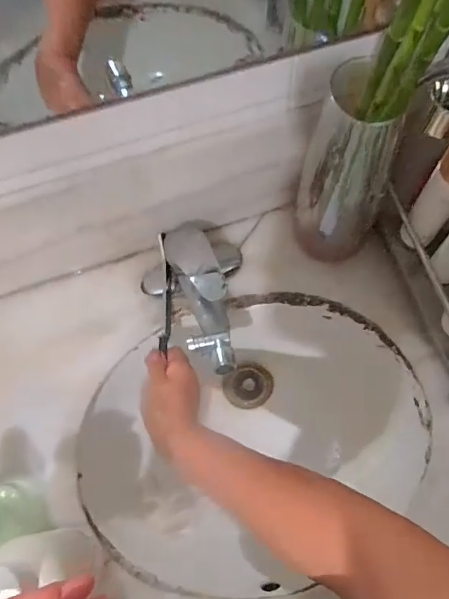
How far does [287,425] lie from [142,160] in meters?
0.41

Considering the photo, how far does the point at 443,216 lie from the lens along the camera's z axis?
1.541ft

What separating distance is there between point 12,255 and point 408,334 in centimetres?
46.2

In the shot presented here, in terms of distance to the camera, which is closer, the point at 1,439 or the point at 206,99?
the point at 206,99

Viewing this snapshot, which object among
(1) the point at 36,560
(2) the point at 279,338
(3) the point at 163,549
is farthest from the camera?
(2) the point at 279,338

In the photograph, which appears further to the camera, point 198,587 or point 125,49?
point 125,49

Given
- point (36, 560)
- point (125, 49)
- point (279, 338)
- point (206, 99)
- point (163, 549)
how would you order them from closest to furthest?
point (36, 560) → point (206, 99) → point (163, 549) → point (279, 338) → point (125, 49)

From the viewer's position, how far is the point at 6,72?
0.77m

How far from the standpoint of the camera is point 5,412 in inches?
20.99

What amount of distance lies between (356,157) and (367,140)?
20mm

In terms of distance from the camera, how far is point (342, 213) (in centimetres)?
52.2

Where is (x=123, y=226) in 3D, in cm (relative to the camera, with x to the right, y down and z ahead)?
(-11.5, -7.9, 55.9)

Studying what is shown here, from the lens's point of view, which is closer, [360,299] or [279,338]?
[360,299]

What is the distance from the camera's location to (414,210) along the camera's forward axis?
0.50 m

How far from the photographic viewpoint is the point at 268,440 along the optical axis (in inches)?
25.98

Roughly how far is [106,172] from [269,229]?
0.681 ft

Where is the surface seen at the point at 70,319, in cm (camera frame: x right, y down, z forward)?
(-18.5, 3.0, 56.9)

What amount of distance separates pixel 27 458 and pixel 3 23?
66.9 cm

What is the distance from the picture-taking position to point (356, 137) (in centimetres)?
42.4

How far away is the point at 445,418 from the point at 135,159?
0.43 meters

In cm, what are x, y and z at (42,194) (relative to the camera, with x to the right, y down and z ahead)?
(-17.2, -9.4, 47.3)

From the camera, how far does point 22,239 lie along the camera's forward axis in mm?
516

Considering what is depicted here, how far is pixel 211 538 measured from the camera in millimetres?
544
